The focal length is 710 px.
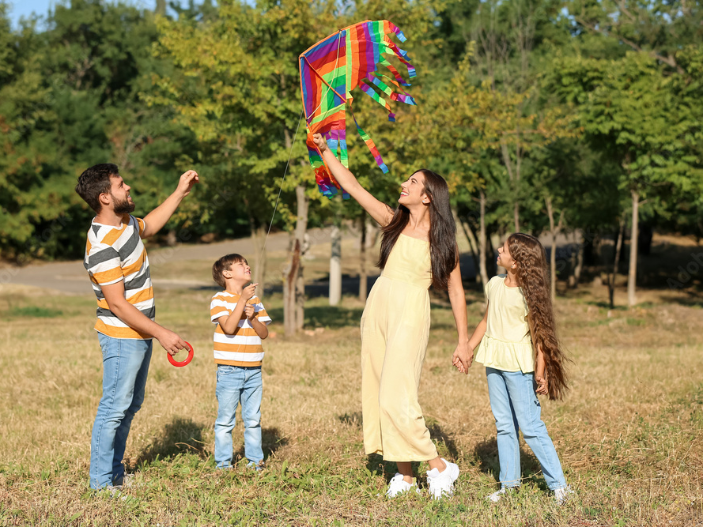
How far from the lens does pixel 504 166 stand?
74.7 feet

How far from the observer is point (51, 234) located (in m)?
36.8

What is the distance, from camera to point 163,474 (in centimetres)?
497

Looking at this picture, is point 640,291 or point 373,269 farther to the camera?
point 373,269

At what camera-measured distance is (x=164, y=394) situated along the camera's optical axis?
24.0 feet

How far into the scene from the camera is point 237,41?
12.9 meters

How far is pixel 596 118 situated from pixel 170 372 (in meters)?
13.5

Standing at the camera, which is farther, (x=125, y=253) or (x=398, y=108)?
(x=398, y=108)

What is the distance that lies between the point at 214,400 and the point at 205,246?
38.9 m

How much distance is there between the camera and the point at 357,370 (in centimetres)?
864

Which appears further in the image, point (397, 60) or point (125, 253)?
point (397, 60)

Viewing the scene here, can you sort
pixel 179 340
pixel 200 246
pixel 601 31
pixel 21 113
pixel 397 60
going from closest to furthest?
pixel 179 340 → pixel 397 60 → pixel 601 31 → pixel 21 113 → pixel 200 246

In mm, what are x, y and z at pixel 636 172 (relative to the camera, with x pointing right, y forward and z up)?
(7342, 18283, 2339)

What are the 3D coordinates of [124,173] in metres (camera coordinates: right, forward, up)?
(-12.17, 38.47, 4.83)

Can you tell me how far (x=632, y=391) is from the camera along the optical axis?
7.09m

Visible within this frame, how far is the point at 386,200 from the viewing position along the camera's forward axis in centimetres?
1370

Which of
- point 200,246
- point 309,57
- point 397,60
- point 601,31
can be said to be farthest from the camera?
point 200,246

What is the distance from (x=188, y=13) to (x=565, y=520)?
58.9 m

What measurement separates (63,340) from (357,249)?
111ft

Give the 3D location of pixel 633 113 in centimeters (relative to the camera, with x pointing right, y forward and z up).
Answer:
(696, 1754, 371)

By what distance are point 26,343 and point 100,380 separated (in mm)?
3545

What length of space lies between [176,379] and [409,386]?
4296mm

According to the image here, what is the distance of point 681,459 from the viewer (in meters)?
5.04
